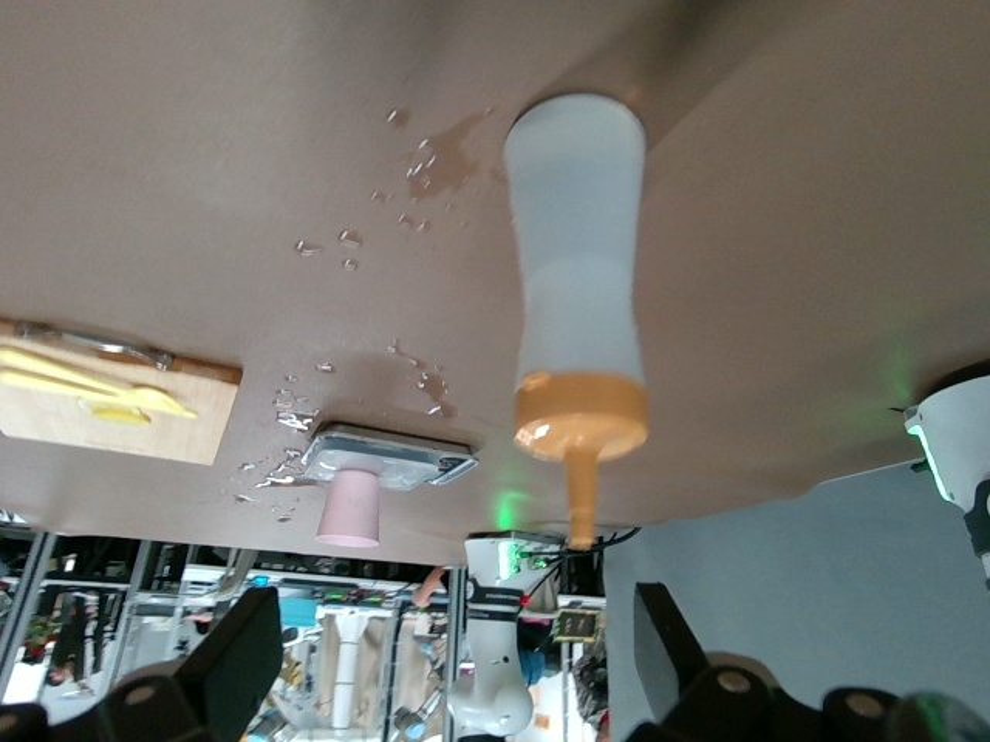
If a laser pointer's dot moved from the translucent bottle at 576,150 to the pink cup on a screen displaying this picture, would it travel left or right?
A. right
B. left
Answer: B.
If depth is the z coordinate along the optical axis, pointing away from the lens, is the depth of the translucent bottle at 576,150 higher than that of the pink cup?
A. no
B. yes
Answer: A.
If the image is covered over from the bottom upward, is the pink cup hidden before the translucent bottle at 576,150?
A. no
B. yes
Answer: B.
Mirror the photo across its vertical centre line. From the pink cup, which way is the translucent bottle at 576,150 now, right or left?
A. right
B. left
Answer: B.
